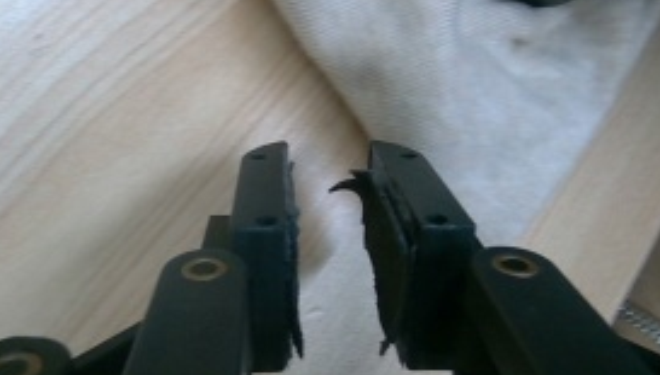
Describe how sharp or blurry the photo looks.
The photo is rather soft and low in detail, with slightly blurred edges.

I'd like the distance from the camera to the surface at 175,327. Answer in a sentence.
The camera is 0.06 m from the surface at 175,327.

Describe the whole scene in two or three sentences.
Two black gripper jaws with ragged, torn-looking inner edges reach in from the bottom of the view. Beyond them is a pale surface with wood grain, partly covered by a light-coloured textured cloth. A small part of a dark object shows at the top edge.

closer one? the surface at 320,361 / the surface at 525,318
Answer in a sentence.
The surface at 525,318 sits closer.

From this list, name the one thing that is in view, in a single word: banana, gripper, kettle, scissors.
Gripper

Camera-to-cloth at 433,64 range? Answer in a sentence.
The depth is 0.12 m.

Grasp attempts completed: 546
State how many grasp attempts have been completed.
546 grasp attempts have been completed.

